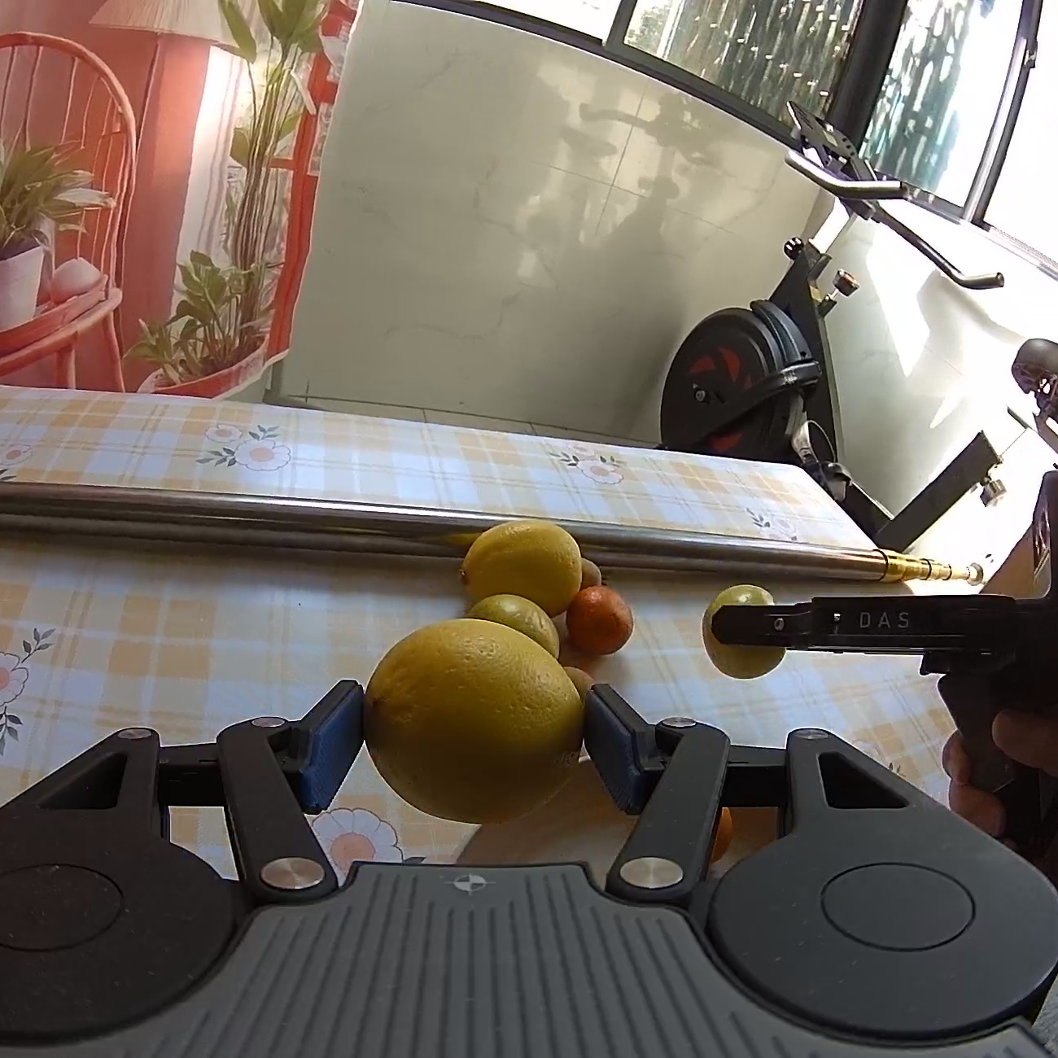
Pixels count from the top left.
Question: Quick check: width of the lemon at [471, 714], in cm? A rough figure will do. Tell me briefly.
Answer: In reality, the lemon at [471, 714] is 5 cm wide.

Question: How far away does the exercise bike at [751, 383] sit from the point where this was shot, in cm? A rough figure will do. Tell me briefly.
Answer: From where the picture was taken, the exercise bike at [751, 383] is about 118 cm away.

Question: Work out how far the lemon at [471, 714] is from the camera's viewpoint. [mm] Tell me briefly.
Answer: In camera coordinates, the lemon at [471, 714] has a depth of 126 mm.

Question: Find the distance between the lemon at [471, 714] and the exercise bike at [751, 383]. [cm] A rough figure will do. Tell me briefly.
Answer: As the crow flies, the lemon at [471, 714] to the exercise bike at [751, 383] is 127 cm.

